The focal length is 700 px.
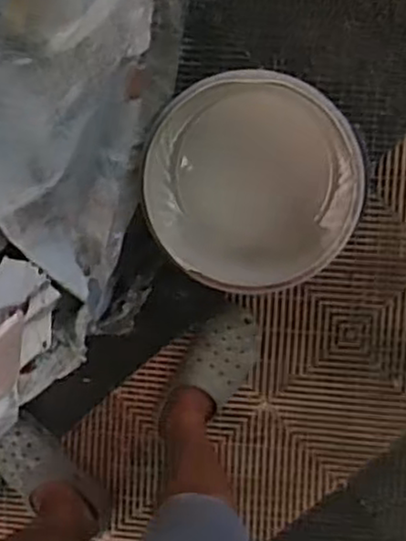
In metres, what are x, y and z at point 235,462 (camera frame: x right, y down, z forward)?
(0.061, 0.355, 1.341)

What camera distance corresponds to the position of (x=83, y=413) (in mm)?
1366

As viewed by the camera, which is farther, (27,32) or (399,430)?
(399,430)

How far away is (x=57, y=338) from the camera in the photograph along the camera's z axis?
861 mm

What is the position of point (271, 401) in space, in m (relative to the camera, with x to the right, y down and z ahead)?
(0.126, 0.239, 1.317)

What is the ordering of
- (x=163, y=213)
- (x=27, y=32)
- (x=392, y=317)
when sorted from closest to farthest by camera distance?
(x=27, y=32) < (x=163, y=213) < (x=392, y=317)

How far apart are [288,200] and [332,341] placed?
0.275 meters

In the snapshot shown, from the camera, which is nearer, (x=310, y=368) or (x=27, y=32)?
(x=27, y=32)

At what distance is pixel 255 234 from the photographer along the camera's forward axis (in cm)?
126.2

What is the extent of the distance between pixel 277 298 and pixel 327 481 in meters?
0.372

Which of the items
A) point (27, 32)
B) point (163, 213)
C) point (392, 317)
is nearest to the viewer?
point (27, 32)

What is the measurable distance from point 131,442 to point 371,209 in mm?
619

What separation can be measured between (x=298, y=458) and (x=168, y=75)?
0.783 metres

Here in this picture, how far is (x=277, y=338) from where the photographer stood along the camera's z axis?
1.277 m

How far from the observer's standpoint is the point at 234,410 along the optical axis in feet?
4.312

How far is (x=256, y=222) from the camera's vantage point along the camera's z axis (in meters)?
1.262

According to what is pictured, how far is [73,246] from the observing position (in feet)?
2.759

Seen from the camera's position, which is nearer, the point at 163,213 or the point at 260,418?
the point at 163,213

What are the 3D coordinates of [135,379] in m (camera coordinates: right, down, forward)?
(-0.127, 0.204, 1.342)

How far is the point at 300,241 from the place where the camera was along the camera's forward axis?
117.0cm

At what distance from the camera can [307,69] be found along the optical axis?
3.867 ft

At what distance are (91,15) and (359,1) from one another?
0.628m

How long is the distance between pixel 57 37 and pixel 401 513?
107.6 centimetres
